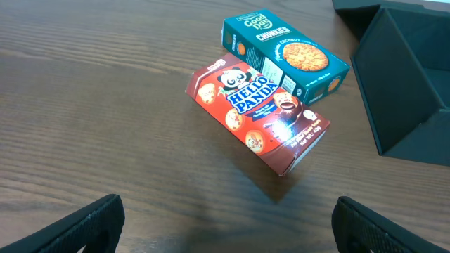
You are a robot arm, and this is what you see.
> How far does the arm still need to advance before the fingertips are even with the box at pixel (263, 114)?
12.9 cm
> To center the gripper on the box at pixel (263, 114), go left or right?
right
